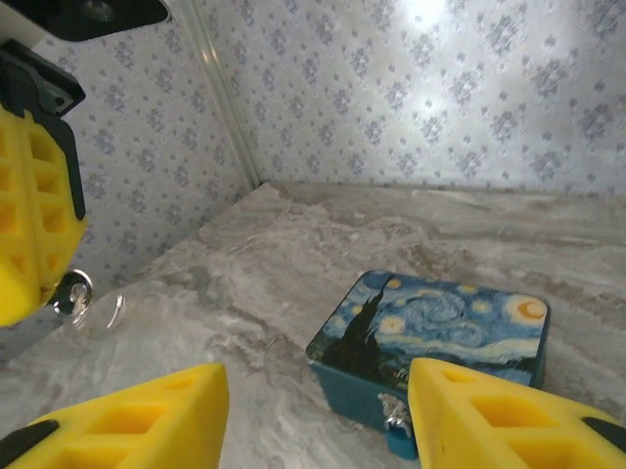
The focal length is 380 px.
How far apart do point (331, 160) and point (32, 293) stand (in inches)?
29.74

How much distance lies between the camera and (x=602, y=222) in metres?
0.49

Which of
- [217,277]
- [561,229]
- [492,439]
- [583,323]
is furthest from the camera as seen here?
[217,277]

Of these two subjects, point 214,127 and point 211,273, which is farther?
point 214,127

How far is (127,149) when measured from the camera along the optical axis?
76.0cm

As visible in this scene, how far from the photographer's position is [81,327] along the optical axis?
60.9cm

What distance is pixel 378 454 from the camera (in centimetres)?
31.6

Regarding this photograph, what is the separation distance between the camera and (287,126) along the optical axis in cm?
86.1

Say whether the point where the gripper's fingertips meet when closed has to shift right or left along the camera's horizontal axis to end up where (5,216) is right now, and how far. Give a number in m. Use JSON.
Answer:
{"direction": "left", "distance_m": 0.093}

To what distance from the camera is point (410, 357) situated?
0.30 meters

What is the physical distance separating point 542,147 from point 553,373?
1.219 ft

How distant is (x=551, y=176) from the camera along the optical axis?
23.02 inches

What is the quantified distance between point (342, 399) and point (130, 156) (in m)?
0.66

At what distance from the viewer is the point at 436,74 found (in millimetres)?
607

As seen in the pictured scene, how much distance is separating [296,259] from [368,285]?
23.7 cm

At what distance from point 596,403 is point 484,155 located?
0.42 metres

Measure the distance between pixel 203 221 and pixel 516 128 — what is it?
0.68 metres

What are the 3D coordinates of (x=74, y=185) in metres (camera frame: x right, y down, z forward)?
(-0.089, -0.019, 0.141)

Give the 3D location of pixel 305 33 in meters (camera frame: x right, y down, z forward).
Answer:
(-0.016, -0.375, 0.706)

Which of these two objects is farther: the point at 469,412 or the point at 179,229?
the point at 179,229

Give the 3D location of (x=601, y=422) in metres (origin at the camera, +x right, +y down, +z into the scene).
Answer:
(0.047, 0.031, 0.062)

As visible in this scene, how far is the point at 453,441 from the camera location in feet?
0.22

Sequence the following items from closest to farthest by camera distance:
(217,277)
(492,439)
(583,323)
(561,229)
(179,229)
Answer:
(492,439)
(583,323)
(561,229)
(217,277)
(179,229)

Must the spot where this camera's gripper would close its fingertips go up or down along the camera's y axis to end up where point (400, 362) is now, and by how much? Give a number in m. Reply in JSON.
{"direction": "down", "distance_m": 0.064}

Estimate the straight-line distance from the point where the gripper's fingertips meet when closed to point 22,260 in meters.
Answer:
0.09

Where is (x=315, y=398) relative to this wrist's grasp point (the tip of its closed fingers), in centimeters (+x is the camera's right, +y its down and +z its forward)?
(0.0, 12.8, 28.7)

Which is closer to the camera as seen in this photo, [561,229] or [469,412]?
[469,412]
